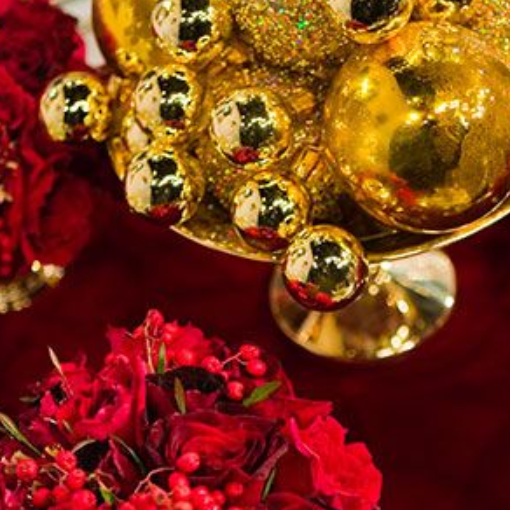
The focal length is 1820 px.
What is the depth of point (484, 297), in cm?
119.6
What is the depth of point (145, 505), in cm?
89.1
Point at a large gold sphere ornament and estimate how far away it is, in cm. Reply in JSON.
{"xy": [427, 128], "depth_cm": 100.2}
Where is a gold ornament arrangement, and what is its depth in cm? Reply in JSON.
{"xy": [341, 86], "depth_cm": 101.4}
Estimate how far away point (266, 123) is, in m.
1.00
